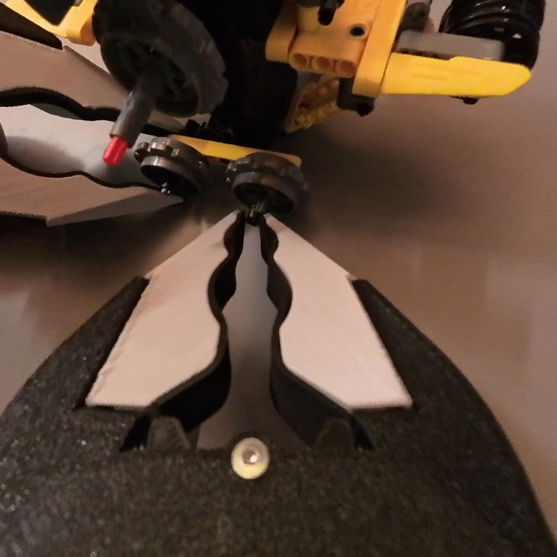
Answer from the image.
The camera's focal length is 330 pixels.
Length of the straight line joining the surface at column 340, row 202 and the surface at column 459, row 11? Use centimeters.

That's roughly 8.5 cm.

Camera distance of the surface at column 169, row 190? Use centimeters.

I'd say 15.8 cm.

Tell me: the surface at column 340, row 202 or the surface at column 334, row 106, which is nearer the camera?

The surface at column 334, row 106 is nearer.

